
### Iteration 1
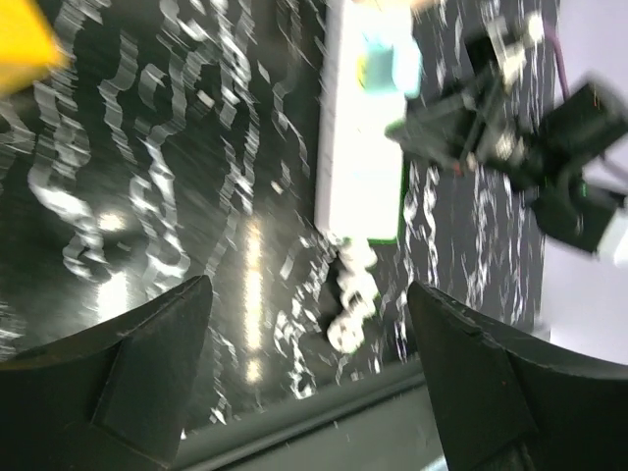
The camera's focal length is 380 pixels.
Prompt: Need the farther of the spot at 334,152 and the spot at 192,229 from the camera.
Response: the spot at 334,152

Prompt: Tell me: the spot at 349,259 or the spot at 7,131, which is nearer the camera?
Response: the spot at 7,131


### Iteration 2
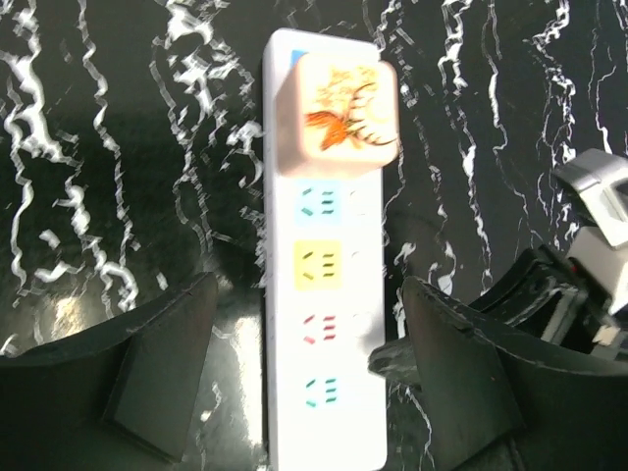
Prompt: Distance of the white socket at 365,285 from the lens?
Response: 26.4cm

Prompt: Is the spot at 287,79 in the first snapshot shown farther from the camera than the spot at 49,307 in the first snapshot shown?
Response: yes

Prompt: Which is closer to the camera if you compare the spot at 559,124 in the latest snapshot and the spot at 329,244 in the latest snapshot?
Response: the spot at 329,244 in the latest snapshot

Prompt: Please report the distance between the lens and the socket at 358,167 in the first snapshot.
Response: 35.3cm

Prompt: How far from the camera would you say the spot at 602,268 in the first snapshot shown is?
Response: 70.6cm

